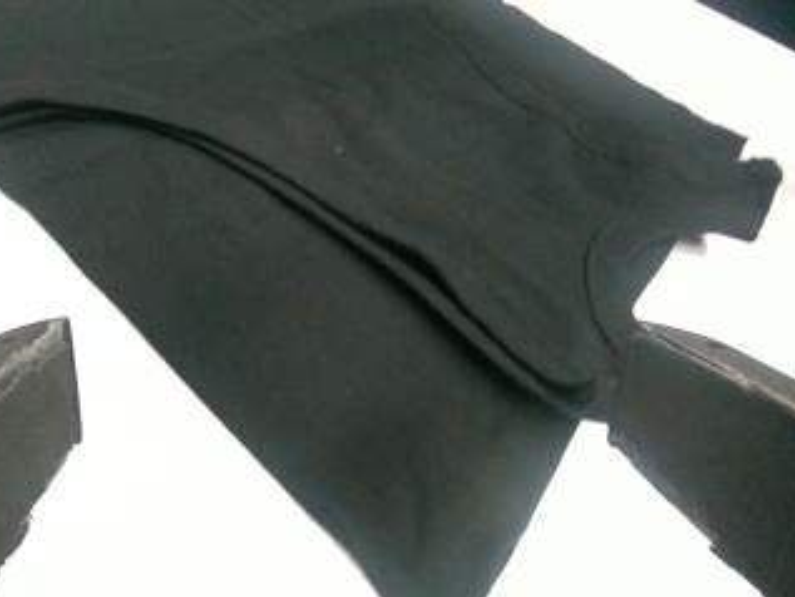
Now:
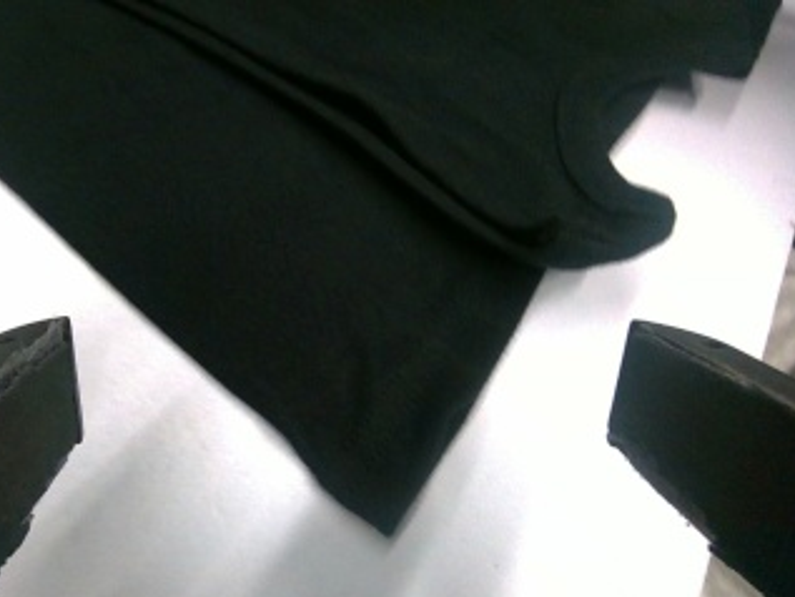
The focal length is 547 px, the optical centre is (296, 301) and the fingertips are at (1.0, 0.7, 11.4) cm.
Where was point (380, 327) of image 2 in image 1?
[438, 463]
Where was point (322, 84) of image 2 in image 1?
[388, 237]
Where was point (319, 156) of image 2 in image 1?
[384, 300]
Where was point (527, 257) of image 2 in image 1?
[566, 409]
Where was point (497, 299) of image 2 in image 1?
[539, 444]
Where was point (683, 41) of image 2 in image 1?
[696, 203]
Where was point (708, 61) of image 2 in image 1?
[720, 224]
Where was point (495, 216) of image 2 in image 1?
[537, 369]
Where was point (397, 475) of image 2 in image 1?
out of view
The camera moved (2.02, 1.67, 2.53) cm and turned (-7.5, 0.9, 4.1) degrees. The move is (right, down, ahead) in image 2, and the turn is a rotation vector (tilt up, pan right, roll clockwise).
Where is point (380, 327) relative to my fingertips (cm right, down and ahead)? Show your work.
Match in image 1: (438, 463)
Lens distortion: small
With the camera's turn undone = (438, 463) rotated by (7.5, -0.9, -4.1) degrees = (433, 377)
Parallax in x = 433 - 380 = 53 px
Pixels from centre = 433 - 296 = 137 px
Depth = (focal length * move right - pixels from centre * move ahead) / parallax = (547 * 2.02 - 137 * 2.53) / 53 = (1104.94 - 346.61) / 53 = 758.33 / 53 = 14.3 cm
Right of the camera = (x - centre x) * depth / focal length = (380 - 296) * 14.3 / 547 = 2.2 cm
Down from the camera = (y - centre y) * depth / focal length = (327 - 301) * 14.3 / 547 = 0.7 cm
Offset = (right, down, depth) - fingertips = (2.2, 0.7, 14.3) - (1.0, 0.7, 11.4) = (1.2, 0.0, 2.9) cm
Would the fingertips close on that exact spot? no
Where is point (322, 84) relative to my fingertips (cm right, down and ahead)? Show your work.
Match in image 1: (388, 237)
Lens distortion: small
With the camera's turn undone = (388, 237) rotated by (7.5, -0.9, -4.1) degrees = (374, 157)
Parallax in y = 157 - 84 = 73 px
Pixels from centre = 157 - 301 = -144 px
Depth = (focal length * move down - pixels from centre * move ahead) / parallax = (547 * 1.67 - (-144) * 2.53) / 73 = (913.49 - (-364.32)) / 73 = 1277.81 / 73 = 17.5 cm
Right of the camera = (x - centre x) * depth / focal length = (322 - 296) * 17.5 / 547 = 0.8 cm
Down from the camera = (y - centre y) * depth / focal length = (84 - 301) * 17.5 / 547 = -6.9 cm
Offset = (right, down, depth) - fingertips = (0.8, -6.9, 17.5) - (1.0, 0.7, 11.4) = (-0.2, -7.6, 6.1) cm
Would the fingertips close on that exact spot? no
